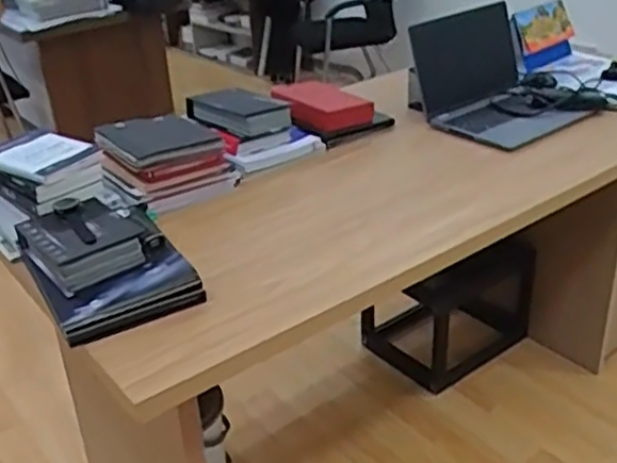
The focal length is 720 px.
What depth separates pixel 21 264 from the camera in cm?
121.8

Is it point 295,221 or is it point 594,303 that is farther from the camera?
point 594,303

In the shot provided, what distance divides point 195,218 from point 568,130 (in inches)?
33.22

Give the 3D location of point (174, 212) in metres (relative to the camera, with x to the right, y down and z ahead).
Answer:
(-0.253, -0.036, 1.357)

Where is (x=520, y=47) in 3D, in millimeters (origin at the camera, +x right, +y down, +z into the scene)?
(575, -500, 1969)

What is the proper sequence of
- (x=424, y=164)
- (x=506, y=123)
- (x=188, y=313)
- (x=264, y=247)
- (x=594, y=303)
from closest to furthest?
1. (x=188, y=313)
2. (x=264, y=247)
3. (x=424, y=164)
4. (x=506, y=123)
5. (x=594, y=303)

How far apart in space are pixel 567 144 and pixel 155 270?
0.922 m

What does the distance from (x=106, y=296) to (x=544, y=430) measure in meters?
1.235

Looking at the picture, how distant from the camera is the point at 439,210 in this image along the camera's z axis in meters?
1.321

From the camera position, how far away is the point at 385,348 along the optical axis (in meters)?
2.062

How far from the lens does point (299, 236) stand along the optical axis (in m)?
1.238

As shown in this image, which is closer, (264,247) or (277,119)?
(264,247)

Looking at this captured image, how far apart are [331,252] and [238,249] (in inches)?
6.04

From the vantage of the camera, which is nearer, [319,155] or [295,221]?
[295,221]

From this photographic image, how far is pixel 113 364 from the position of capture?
0.974 m

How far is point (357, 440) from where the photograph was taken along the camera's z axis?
1.799m

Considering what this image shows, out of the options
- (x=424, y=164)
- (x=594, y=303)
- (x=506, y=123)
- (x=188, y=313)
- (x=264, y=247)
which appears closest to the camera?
(x=188, y=313)

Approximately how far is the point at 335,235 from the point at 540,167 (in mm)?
442

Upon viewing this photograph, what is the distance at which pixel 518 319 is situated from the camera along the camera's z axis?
203.3cm

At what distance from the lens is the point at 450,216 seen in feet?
4.208

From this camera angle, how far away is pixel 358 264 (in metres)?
1.162

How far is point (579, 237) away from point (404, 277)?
878 millimetres

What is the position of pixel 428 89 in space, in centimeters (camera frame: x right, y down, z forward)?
(28.7, -33.8, 172.6)
